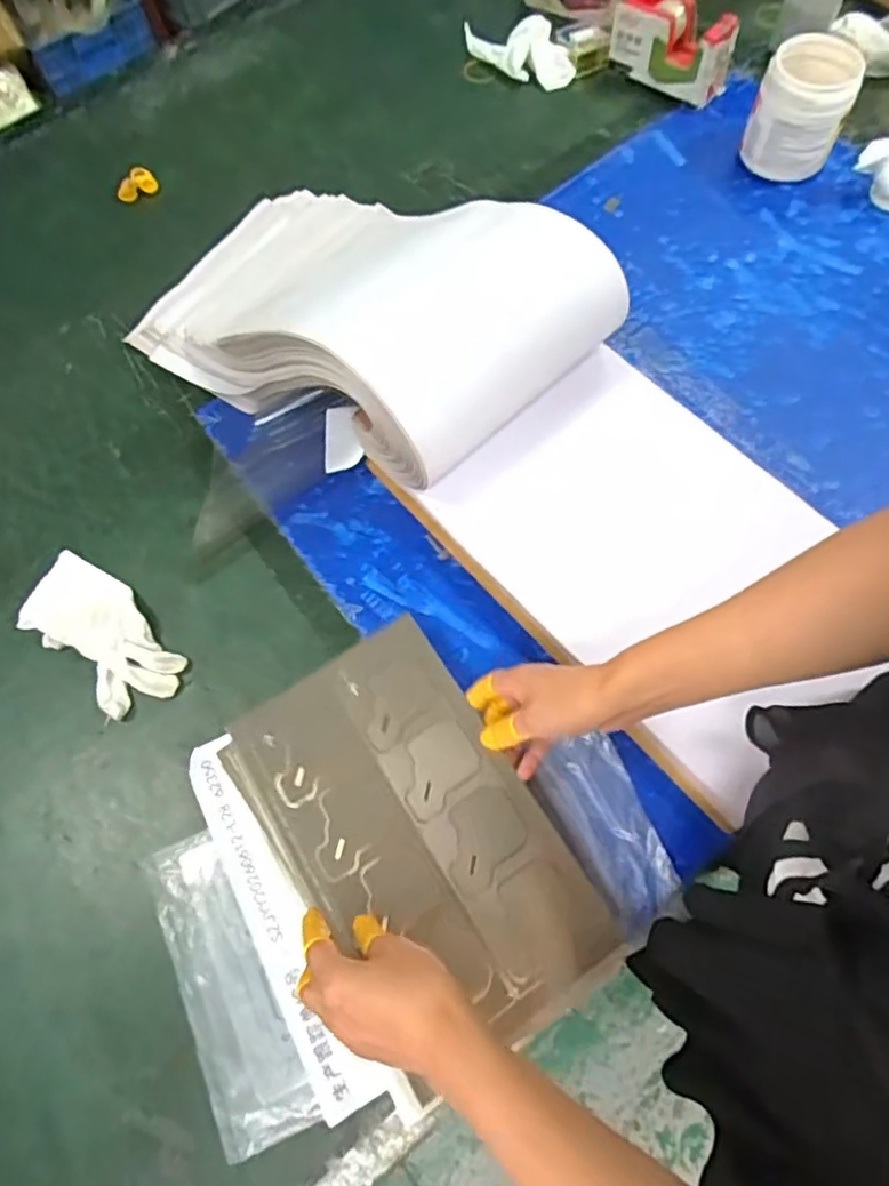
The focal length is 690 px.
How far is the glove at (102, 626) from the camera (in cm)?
63.2
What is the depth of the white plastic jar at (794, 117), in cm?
75.8
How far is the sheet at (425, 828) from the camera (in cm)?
53.2
